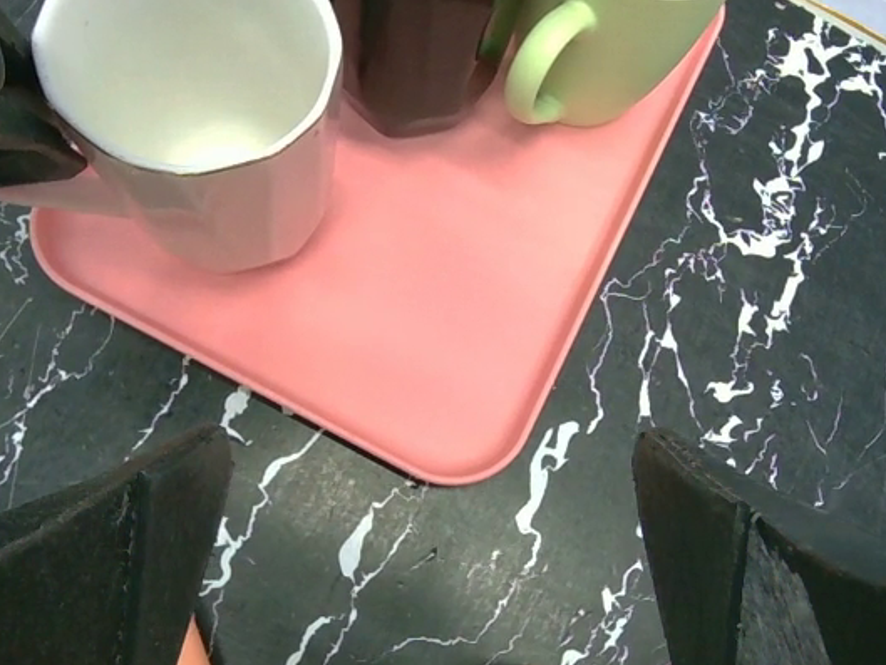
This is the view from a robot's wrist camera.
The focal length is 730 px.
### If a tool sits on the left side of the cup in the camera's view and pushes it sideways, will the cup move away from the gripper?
no

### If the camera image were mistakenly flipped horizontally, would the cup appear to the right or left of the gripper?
right

